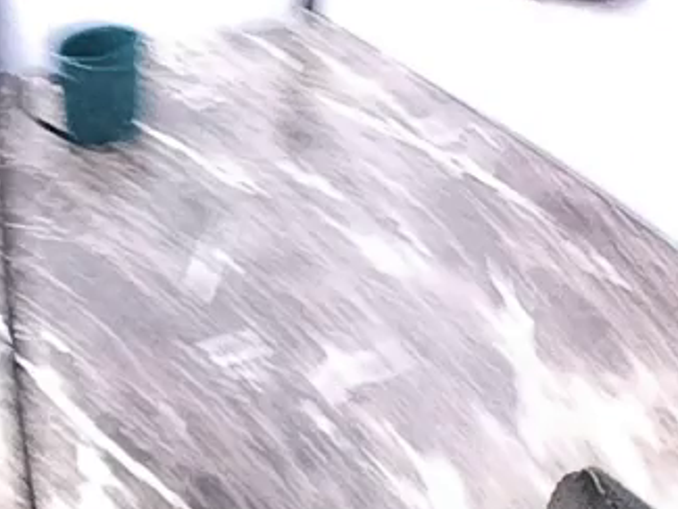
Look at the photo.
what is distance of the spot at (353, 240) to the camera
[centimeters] It's roughly 55 centimeters from the lens.
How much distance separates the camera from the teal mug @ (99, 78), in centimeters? The depth is 54 centimeters.
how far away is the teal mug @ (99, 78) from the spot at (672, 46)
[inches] Around 19 inches, point to point.
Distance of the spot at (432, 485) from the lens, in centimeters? 39 centimeters, roughly.
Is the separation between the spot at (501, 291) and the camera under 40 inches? yes
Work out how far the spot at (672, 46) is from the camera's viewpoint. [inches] The spot at (672, 46) sits about 22 inches away.
